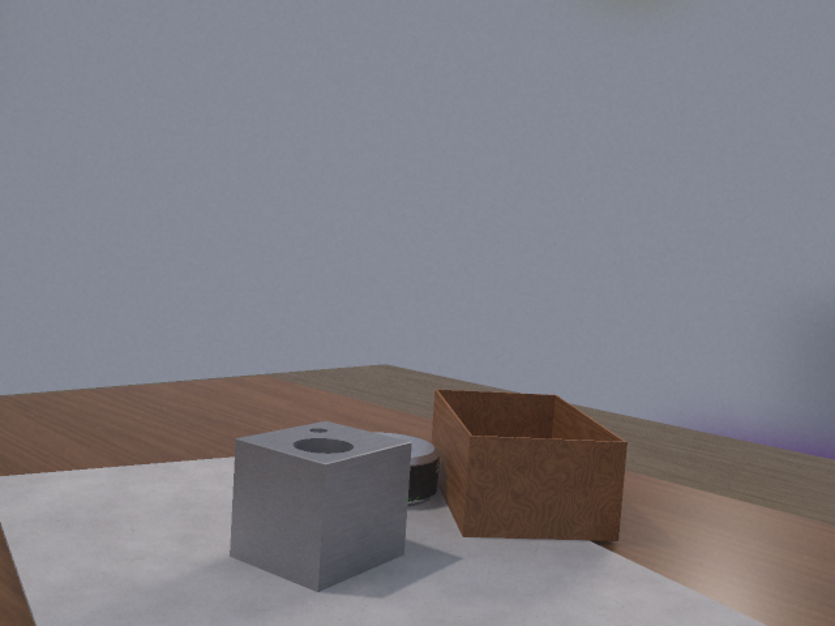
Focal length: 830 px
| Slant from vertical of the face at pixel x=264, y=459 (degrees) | 0 |
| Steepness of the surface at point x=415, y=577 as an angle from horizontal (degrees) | 0 |
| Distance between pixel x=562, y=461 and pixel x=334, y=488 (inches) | 7 |
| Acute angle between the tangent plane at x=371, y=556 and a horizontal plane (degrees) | 90 |
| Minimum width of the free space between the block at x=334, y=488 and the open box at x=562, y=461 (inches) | 2 |
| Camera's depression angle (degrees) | 5 |
